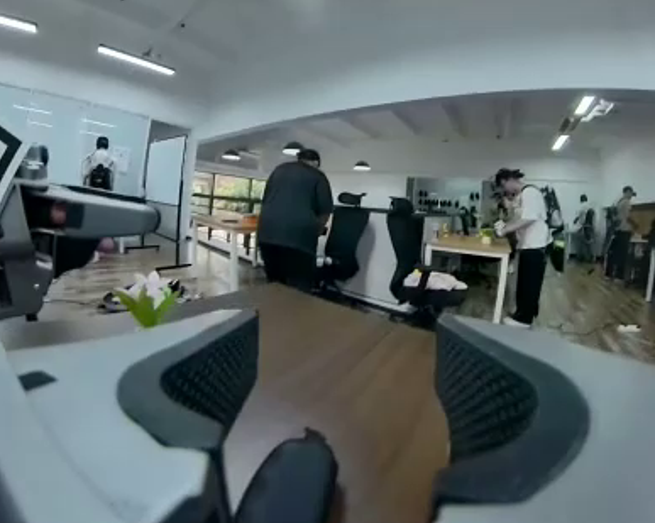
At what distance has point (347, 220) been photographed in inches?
97.71

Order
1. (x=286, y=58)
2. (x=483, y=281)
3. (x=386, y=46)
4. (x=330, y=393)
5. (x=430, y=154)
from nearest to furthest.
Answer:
(x=330, y=393) → (x=386, y=46) → (x=286, y=58) → (x=483, y=281) → (x=430, y=154)

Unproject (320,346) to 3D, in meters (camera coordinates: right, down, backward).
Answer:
(-0.015, 0.176, -0.541)

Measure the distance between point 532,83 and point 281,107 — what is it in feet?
10.059

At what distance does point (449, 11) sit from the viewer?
1.561m

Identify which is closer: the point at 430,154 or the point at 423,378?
the point at 423,378

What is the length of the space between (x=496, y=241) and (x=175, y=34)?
555.4cm

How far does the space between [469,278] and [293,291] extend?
3.653m

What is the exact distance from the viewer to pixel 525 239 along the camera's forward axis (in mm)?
2029

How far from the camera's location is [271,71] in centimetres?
317.2

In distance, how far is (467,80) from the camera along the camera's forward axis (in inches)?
66.58

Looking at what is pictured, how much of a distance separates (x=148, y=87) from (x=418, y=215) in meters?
5.144

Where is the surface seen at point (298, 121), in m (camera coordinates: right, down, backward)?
(-0.418, -1.862, -3.074)

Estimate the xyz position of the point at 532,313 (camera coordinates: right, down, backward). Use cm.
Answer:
(194.4, 61.8, -211.9)

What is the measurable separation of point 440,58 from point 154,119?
4872 mm

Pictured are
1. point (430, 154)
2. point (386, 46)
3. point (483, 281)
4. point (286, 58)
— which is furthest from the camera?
point (430, 154)

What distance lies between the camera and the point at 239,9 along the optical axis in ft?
7.616

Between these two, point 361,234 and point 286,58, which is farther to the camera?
point 286,58

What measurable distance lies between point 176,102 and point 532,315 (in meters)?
6.408

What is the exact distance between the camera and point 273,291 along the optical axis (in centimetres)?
83.6

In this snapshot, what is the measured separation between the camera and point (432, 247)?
2255 mm

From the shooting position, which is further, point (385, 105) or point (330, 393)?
point (385, 105)

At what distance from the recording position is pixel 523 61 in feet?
4.445
